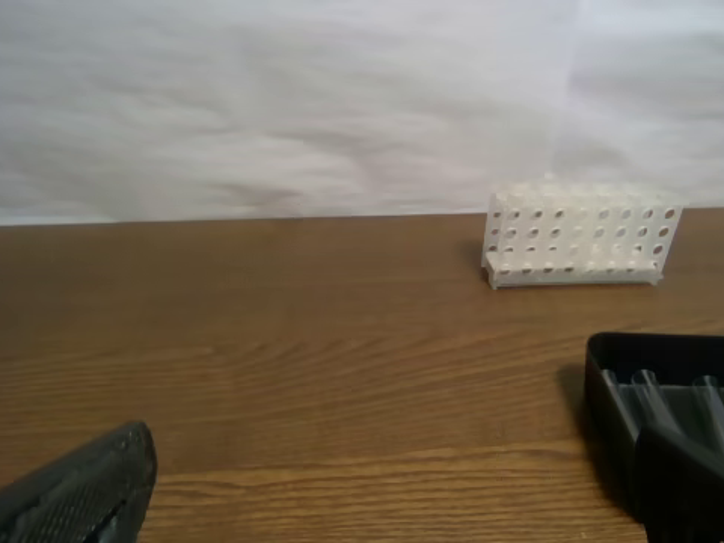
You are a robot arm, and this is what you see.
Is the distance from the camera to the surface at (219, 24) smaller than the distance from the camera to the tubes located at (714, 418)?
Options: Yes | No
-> No
